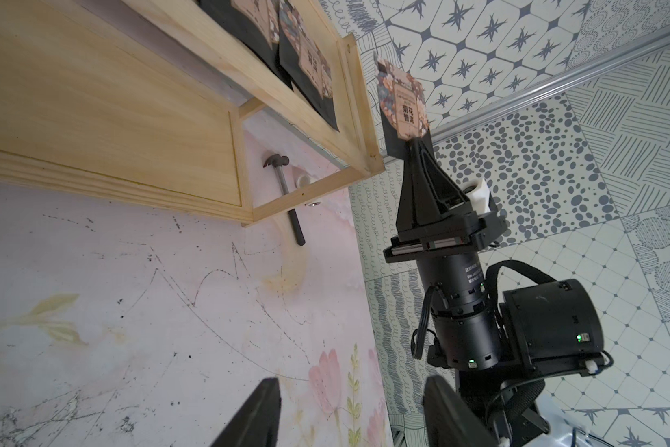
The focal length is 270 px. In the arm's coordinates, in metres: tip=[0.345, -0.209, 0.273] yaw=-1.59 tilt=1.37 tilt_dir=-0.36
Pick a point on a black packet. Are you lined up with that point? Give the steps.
Black packet: pixel (239, 16)
Spot straight below the gripper: (43, 440)
Gap right in the picture ~ -0.087 m (as if seen from straight overhead; perspective puts the point's pixel right of the landing spot)
Gap up in the picture ~ 0.172 m
Picture right, in the arm's axes = (cos(yaw), sin(yaw)) = (cos(-1.59), sin(-1.59)) = (-0.019, -1.000)
Picture up, in the arm's axes = (-sin(yaw), cos(yaw)) = (1.000, -0.019)
Move = gap right * picture right + gap up * picture up = -0.087 * (-0.019, -1.000) + 0.172 * (1.000, -0.019) = (0.174, 0.084) m
Goal = tip + move = (0.345, -0.209) + (0.174, 0.084) = (0.519, -0.125) m
Length of the move = sqrt(0.174**2 + 0.084**2) = 0.193 m
Lined up (within 0.02 m)? 0.193 >= 0.02, so no
